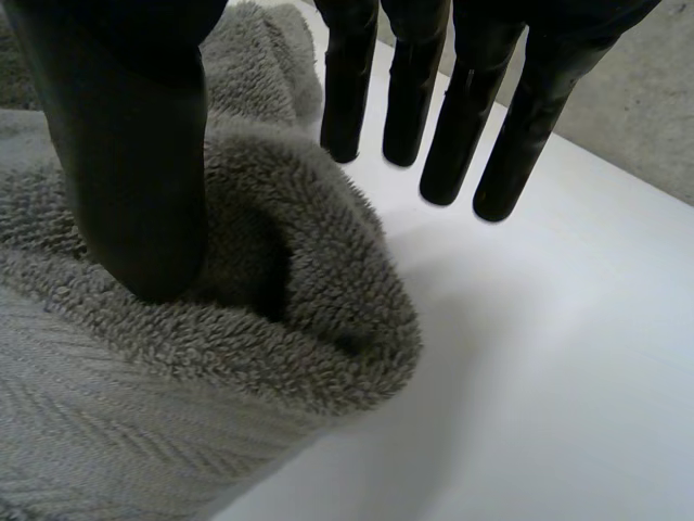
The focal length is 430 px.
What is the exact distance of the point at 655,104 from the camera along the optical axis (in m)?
0.443

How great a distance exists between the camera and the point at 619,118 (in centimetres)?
46.9

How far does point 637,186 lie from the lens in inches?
17.40

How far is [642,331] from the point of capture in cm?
26.5

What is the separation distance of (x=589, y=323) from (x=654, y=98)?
32.4 centimetres

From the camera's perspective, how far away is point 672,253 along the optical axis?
0.348m

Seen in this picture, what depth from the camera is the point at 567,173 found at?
0.424 metres

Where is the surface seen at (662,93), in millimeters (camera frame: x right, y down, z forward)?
(329, -168, 437)

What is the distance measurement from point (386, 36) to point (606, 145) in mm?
356

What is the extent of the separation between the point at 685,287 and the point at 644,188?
0.173 metres

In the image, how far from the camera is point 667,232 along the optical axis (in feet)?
1.244

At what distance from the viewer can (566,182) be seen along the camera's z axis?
0.403m

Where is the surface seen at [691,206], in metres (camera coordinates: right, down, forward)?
(0.357, -0.052, 0.434)

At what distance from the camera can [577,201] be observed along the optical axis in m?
0.377

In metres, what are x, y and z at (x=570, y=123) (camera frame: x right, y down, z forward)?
(0.271, -0.159, 0.504)
